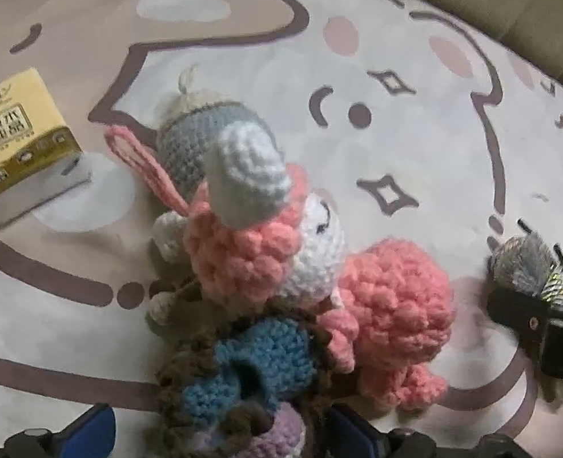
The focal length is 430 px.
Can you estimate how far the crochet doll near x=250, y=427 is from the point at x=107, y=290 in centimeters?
8.9

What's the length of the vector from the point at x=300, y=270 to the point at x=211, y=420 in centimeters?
4.7

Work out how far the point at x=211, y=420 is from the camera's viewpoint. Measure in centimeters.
10.0

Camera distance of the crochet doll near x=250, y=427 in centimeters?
9.9

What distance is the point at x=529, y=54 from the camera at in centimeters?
38.9

